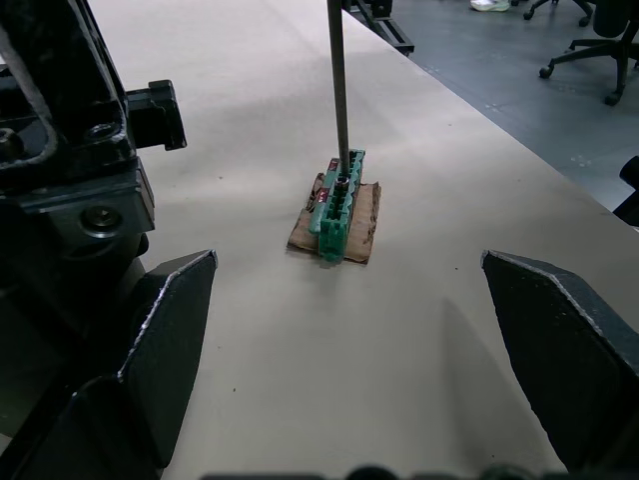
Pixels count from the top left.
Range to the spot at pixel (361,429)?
about 91 mm
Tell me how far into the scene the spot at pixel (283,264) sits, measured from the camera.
about 128 mm
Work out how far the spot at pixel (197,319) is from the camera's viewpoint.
about 85 mm
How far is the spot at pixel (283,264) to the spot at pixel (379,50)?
about 205 mm
